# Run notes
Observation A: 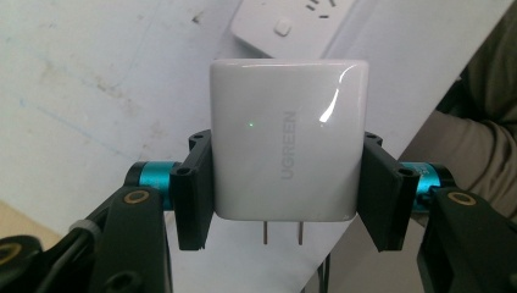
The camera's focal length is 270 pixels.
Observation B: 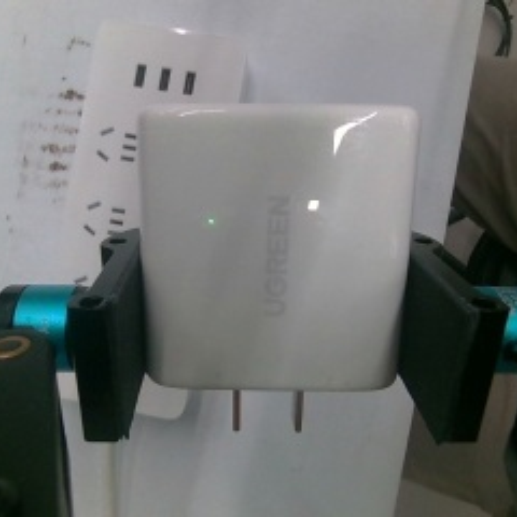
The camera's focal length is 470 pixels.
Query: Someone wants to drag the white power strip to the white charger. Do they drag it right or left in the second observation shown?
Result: Right.
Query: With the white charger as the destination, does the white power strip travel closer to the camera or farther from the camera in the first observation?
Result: Closer.
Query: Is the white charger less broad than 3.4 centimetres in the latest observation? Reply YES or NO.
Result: NO.
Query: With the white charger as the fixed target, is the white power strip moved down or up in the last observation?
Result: Down.
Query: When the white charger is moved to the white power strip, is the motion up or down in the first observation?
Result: Up.
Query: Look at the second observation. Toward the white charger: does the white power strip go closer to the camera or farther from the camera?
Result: Closer.
